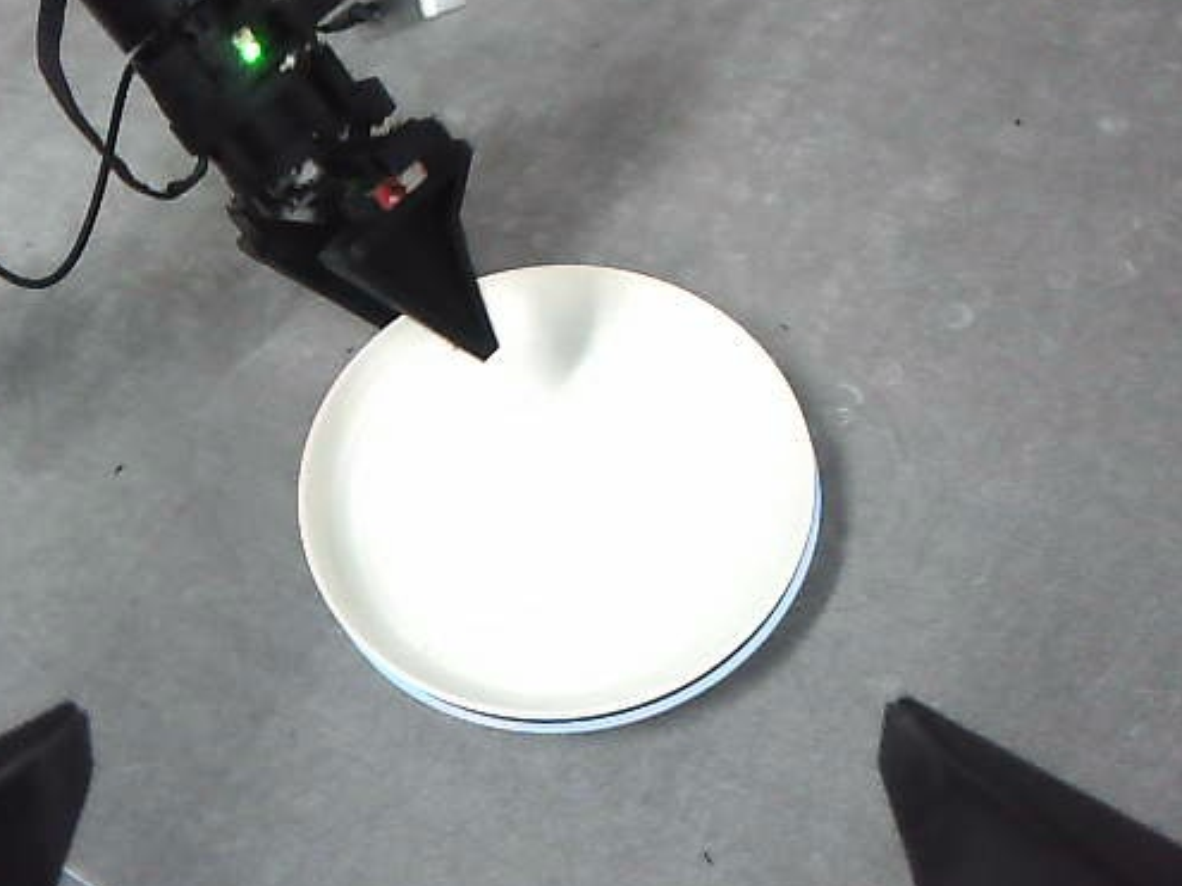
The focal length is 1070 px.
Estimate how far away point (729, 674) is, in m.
0.400
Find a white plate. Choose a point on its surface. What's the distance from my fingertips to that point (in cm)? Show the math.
Where the fingertips would meet: at (493, 734), depth ≈ 12.3 cm
White plate: at (557, 533), depth ≈ 44.1 cm
Ahead = object depth − fingertip depth = 44.1 − 12.3 = 31.8 cm
Right of the fingertips ≈ 2.9 cm
Down from the fingertips ≈ -0.6 cm
Straight-line distance = √(ahead² + right² + down²) = √(31.8² + 2.9² + (-0.6)²) = 31.9 cm
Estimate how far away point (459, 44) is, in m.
0.632
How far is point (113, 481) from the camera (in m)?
0.499
